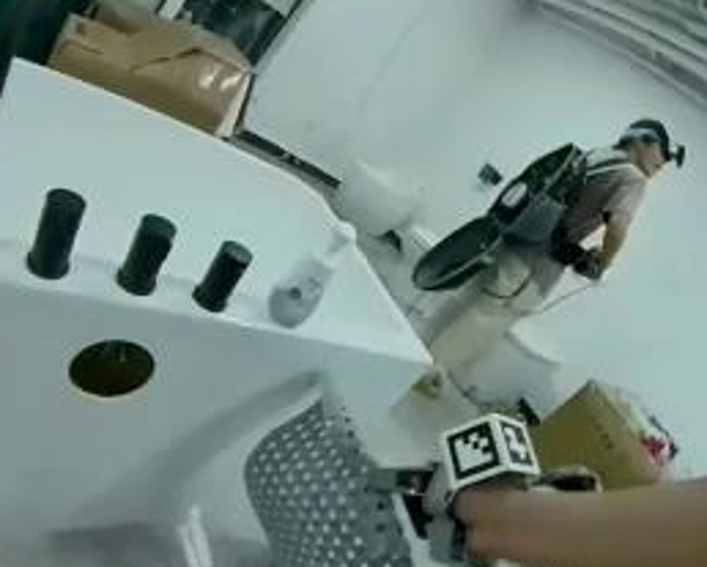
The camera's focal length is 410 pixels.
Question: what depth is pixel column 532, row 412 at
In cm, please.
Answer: 252.7 cm

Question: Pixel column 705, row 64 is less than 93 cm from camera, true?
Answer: no

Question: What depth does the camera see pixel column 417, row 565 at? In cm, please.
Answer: 104.5 cm

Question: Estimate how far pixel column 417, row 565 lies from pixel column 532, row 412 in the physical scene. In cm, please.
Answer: 181.2 cm

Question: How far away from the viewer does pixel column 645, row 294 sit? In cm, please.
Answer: 223.6 cm

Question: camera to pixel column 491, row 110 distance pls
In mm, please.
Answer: 3513 mm

